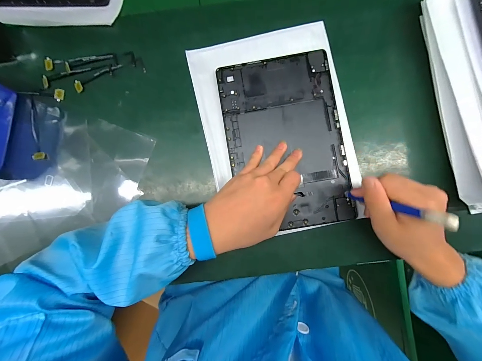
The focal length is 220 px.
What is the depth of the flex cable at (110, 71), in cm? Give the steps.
Edges: (73, 83), (142, 60)
Physical size: about 10.3 cm
Size in pixels = sqrt((142 - 73)^2 + (83 - 60)^2) = 73 px
Distance from the camera = focal length * physical size / size in pixels = 220 * 10.3 / 73 = 31.0 cm
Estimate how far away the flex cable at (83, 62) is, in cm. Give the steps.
Edges: (44, 64), (116, 60)
Physical size: about 10.4 cm
Size in pixels = sqrt((116 - 44)^2 + (64 - 60)^2) = 72 px
Distance from the camera = focal length * physical size / size in pixels = 220 * 10.4 / 72 = 31.8 cm
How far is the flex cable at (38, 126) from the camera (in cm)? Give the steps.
Edges: (33, 95), (33, 160)
Physical size: about 9.3 cm
Size in pixels = 160 - 95 = 65 px
Distance from the camera = focal length * physical size / size in pixels = 220 * 9.3 / 65 = 31.5 cm
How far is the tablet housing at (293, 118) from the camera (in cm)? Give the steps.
Edges: (268, 60), (299, 228)
Physical size: about 23.5 cm
Size in pixels = sqrt((299 - 268)^2 + (228 - 60)^2) = 171 px
Distance from the camera = focal length * physical size / size in pixels = 220 * 23.5 / 171 = 30.2 cm
